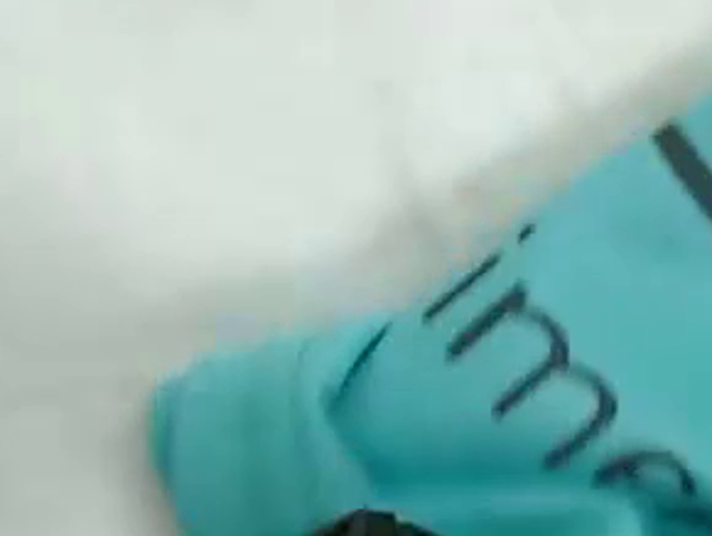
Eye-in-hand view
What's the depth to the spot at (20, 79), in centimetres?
15.3 cm, roughly.
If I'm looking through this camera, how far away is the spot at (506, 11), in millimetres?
About 144 mm.
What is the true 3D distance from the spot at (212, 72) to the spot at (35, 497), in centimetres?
Estimated: 6.8 cm.
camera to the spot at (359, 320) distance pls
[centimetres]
Roughly 15.4 cm.
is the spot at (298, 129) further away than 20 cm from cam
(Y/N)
N
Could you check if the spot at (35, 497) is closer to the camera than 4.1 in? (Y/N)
N
